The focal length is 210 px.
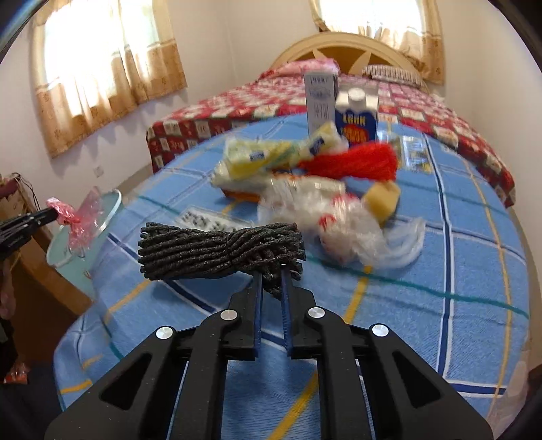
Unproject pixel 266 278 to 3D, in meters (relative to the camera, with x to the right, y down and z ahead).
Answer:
(-0.001, 0.031, 0.115)

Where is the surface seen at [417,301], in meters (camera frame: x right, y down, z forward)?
(0.114, 0.060, 0.121)

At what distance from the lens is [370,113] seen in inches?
10.82

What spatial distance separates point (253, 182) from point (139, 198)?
0.621 ft

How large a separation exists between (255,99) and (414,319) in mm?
970

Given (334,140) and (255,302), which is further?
(334,140)

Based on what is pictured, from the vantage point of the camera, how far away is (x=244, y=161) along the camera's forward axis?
0.200 metres

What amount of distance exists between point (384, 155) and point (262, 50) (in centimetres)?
289.3

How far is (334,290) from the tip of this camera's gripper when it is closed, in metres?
0.054

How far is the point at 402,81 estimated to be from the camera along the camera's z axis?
1.345m

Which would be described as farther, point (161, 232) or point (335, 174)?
point (335, 174)

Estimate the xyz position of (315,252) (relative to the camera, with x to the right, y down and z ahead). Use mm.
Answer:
(42, 26, 178)

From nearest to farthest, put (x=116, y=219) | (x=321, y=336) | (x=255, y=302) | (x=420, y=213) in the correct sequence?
1. (x=321, y=336)
2. (x=255, y=302)
3. (x=420, y=213)
4. (x=116, y=219)

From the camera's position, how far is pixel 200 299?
0.496 feet

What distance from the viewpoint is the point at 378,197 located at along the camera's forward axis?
165 mm

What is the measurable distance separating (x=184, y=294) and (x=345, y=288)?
5.03 inches

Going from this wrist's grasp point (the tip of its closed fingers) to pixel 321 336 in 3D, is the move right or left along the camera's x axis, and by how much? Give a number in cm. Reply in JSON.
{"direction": "right", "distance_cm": 1.8}

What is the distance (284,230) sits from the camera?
12.6 cm

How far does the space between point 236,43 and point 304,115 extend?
2.805 meters

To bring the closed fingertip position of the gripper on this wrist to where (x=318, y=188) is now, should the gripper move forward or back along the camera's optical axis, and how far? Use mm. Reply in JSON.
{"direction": "forward", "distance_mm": 72}

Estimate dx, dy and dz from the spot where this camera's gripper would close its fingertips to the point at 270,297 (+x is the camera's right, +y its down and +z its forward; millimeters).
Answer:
(0, 18, 16)

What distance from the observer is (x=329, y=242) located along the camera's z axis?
151 millimetres

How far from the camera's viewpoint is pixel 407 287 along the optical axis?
0.434 ft

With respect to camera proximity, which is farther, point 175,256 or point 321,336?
point 175,256

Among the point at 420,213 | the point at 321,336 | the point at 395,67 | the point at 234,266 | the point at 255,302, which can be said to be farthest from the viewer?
the point at 395,67

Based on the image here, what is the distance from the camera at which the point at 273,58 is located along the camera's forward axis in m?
2.087

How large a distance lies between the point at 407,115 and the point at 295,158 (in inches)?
21.20
